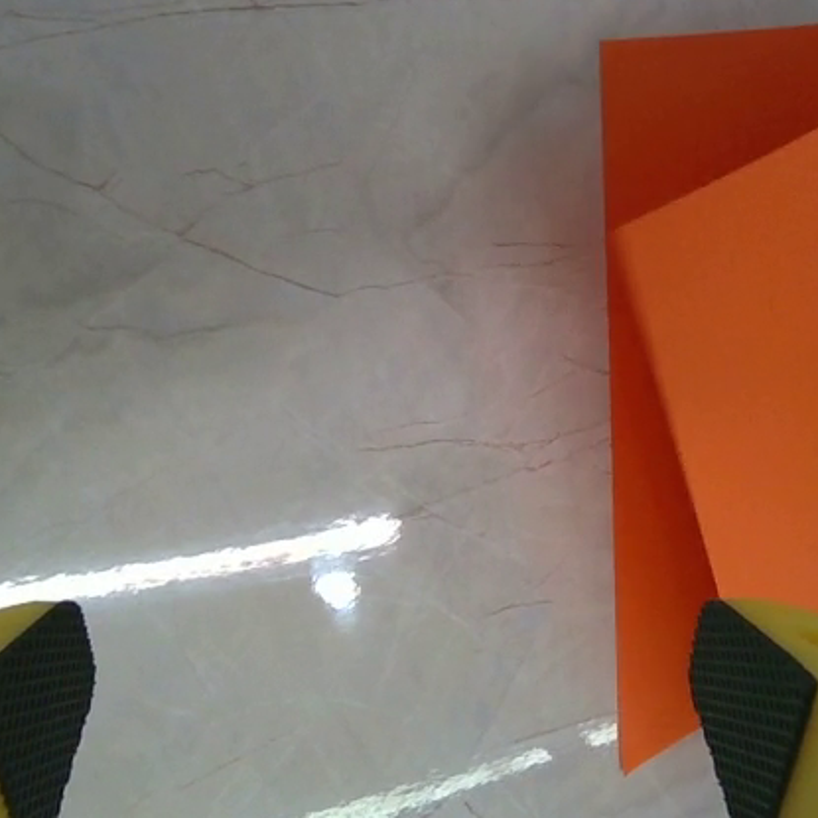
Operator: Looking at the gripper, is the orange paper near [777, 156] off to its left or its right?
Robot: right
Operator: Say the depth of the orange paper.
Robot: 13.6 centimeters
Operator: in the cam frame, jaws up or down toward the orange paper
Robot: up
